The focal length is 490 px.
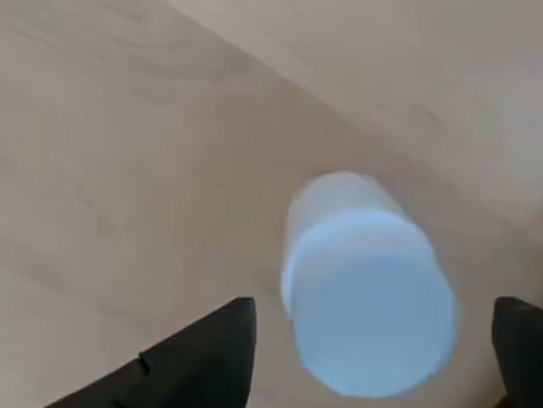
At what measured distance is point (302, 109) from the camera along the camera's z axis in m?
0.157

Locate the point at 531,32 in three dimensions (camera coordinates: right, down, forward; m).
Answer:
(0.082, -0.054, 0.147)

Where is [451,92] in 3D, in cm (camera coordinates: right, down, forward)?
(5.8, -3.6, 15.4)

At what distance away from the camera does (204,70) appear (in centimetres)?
15.6

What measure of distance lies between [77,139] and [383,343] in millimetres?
119

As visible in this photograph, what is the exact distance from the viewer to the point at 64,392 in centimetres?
18.9

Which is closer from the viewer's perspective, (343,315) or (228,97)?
(343,315)

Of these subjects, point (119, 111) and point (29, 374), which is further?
point (29, 374)

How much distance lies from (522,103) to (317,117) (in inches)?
2.67

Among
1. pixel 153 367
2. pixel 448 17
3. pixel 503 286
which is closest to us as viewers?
pixel 153 367

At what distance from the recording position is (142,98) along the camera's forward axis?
0.521 ft

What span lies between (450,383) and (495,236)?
0.062 metres

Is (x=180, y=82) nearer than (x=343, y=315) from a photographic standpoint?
No

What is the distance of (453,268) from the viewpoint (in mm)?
169

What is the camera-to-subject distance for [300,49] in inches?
6.01

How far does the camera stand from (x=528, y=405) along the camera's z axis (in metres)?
0.082

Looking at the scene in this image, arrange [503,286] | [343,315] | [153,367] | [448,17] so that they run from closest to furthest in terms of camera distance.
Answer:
[153,367], [343,315], [448,17], [503,286]

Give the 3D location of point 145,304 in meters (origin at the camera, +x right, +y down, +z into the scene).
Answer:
(-0.045, 0.036, 0.178)

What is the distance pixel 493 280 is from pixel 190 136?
118 millimetres

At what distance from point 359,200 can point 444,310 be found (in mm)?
54

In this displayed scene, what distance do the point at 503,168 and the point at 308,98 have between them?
7.0cm

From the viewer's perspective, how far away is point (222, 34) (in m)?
0.153

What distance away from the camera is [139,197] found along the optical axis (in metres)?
0.167
